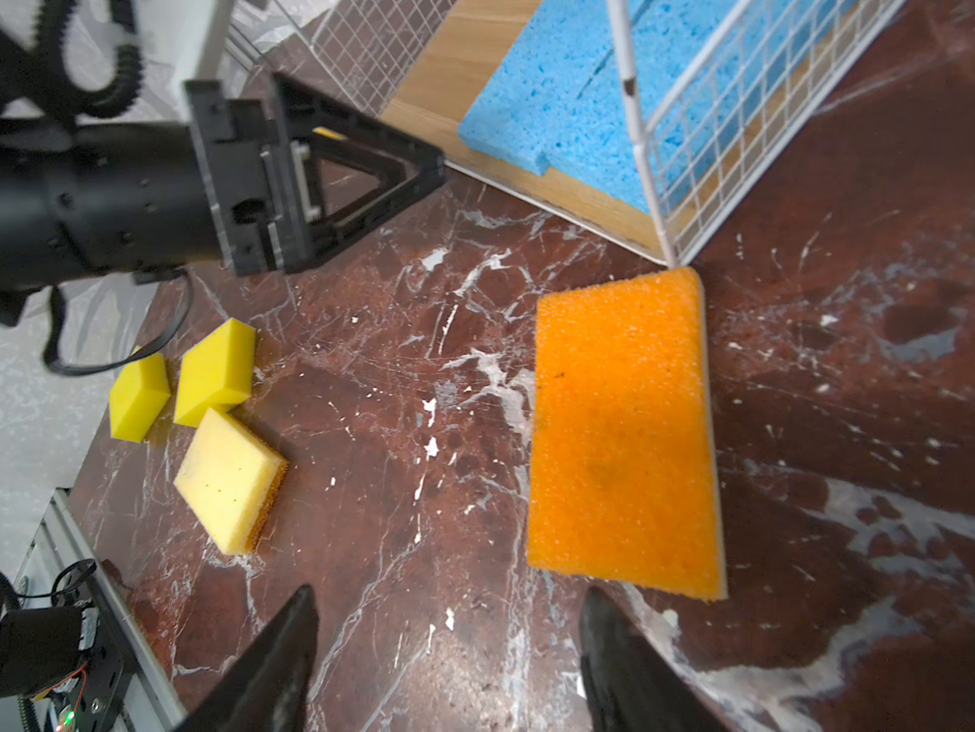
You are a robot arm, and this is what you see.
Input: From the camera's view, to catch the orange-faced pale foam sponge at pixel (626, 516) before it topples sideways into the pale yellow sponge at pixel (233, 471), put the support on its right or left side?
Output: Left
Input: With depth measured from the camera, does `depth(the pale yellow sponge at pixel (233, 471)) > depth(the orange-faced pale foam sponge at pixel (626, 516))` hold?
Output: Yes
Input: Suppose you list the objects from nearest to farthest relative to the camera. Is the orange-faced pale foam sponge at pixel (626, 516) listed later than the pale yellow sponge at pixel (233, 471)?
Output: No
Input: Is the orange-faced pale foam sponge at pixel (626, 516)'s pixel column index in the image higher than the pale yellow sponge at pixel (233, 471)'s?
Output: Yes
